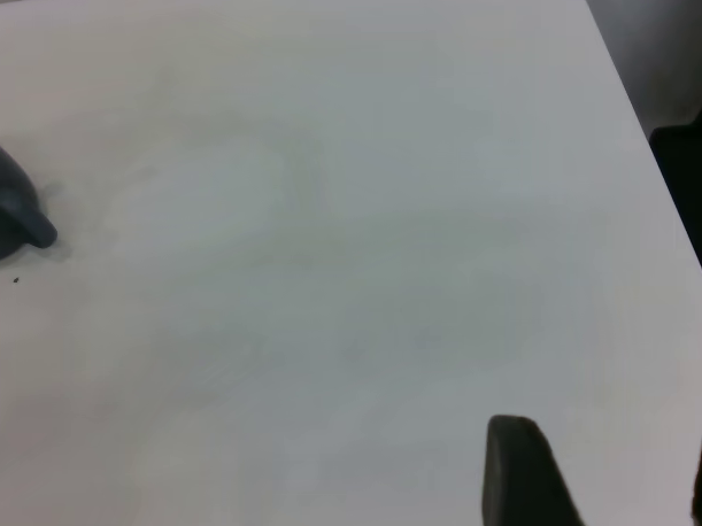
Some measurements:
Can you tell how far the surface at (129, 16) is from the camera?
approximately 69.6 centimetres
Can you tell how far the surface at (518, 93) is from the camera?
approximately 62.6 centimetres
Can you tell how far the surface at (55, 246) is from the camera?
approximately 56.2 centimetres
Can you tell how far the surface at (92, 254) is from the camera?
approximately 55.7 centimetres
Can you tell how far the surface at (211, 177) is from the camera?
approximately 59.1 centimetres
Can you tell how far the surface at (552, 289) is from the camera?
approximately 52.6 centimetres
